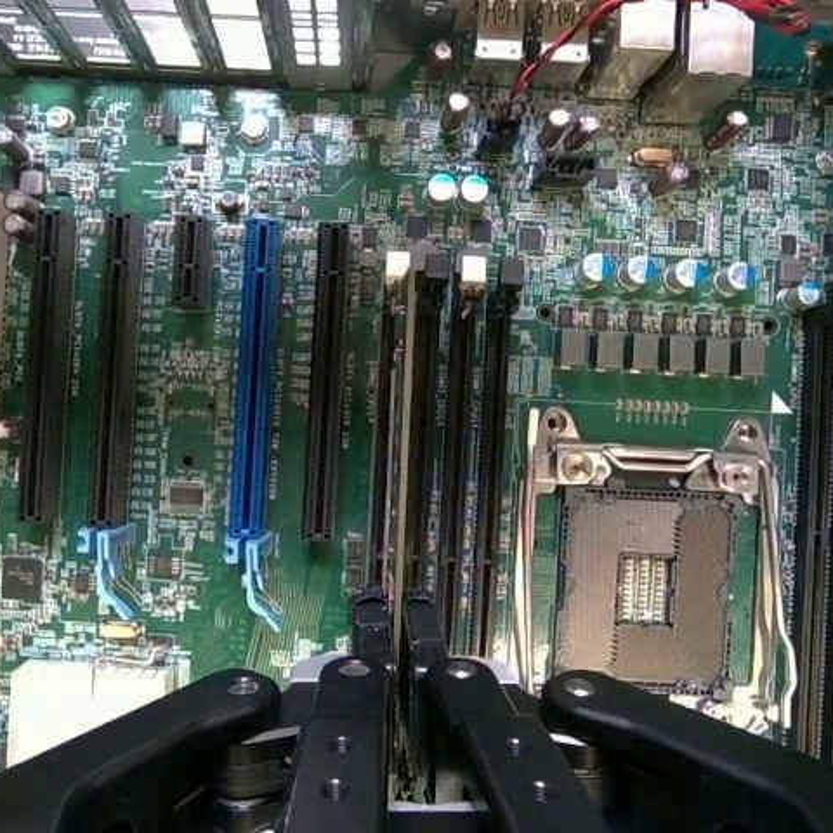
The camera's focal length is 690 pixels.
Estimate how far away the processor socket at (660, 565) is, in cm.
20.4
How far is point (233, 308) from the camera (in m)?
0.202
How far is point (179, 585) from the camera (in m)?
0.201
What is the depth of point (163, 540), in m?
0.201
